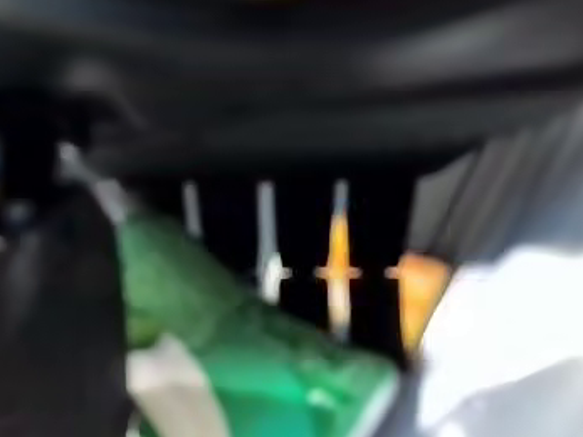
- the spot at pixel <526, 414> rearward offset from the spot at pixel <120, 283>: 6 cm
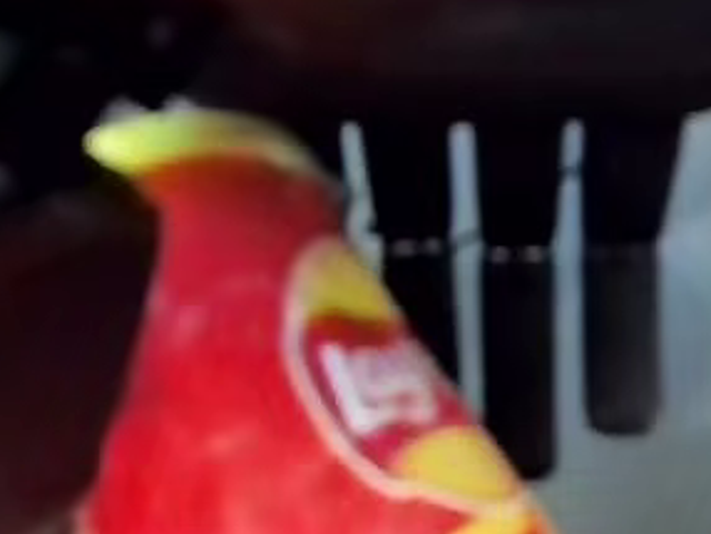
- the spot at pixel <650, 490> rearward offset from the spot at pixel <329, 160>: 9 cm
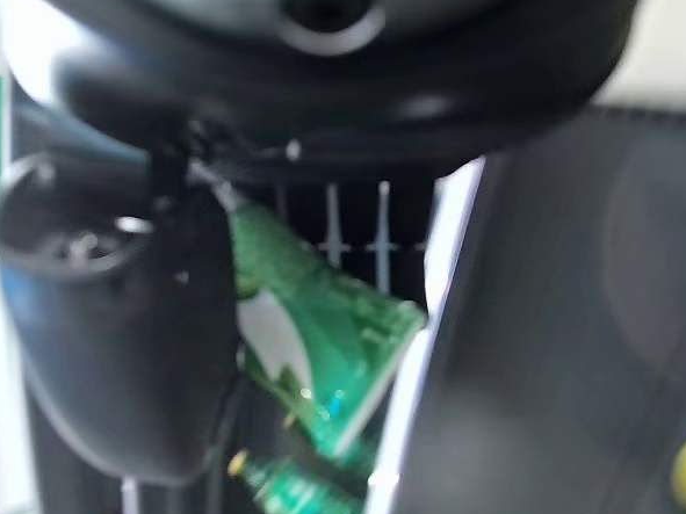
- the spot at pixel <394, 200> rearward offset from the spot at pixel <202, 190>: 4 cm
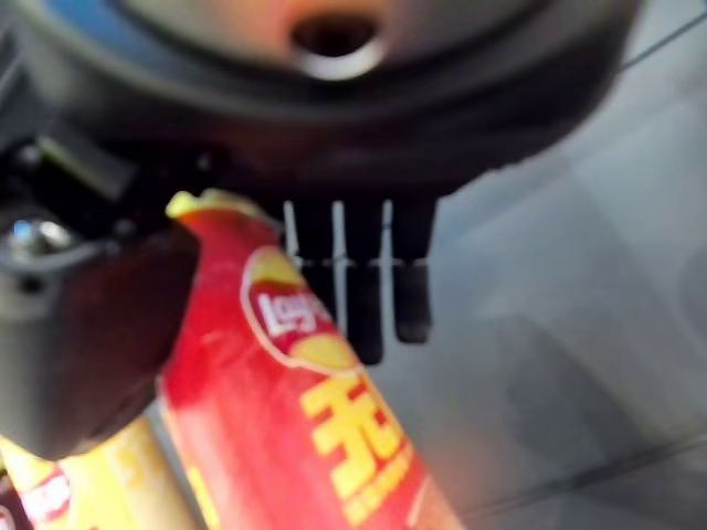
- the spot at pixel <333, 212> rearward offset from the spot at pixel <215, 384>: 4 cm
